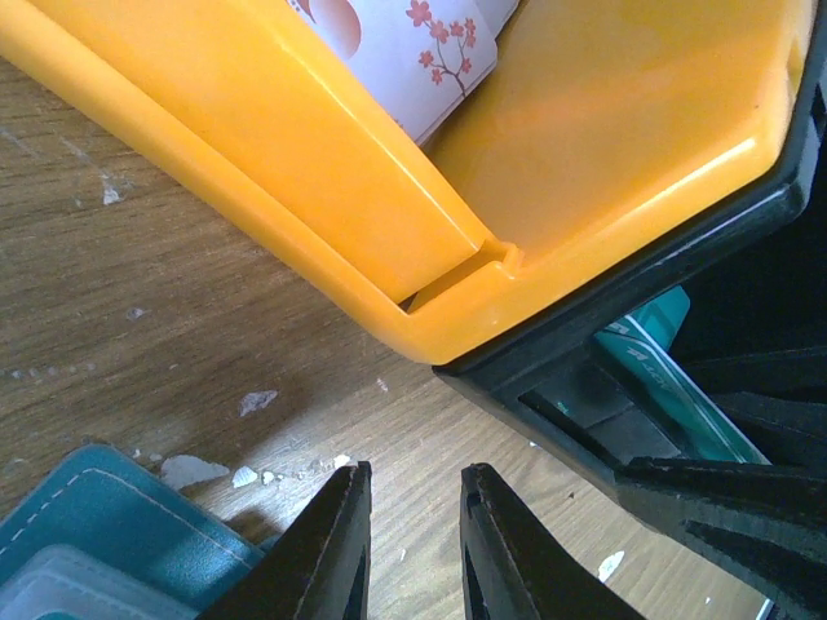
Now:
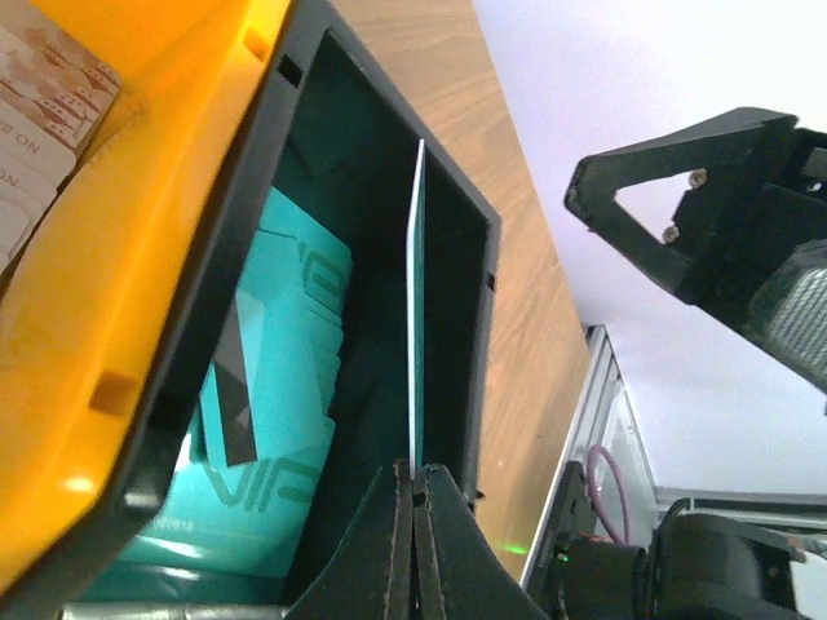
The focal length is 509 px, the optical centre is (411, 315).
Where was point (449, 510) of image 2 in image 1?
on the gripper
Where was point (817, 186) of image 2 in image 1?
out of view
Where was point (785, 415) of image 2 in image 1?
out of view
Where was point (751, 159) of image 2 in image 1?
out of view
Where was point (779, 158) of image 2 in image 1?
out of view
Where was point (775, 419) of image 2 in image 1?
out of view
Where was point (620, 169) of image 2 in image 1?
moved
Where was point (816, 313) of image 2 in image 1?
out of view
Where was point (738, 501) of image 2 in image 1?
out of view
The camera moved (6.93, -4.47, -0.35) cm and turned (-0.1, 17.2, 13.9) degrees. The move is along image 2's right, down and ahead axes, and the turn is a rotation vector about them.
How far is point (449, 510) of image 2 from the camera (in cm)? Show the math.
In image 1: it moves with the camera, so can't triangulate
Depth: about 7.3 cm
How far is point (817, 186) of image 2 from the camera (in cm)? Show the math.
In image 1: out of view, so can't triangulate
Depth: about 16.5 cm
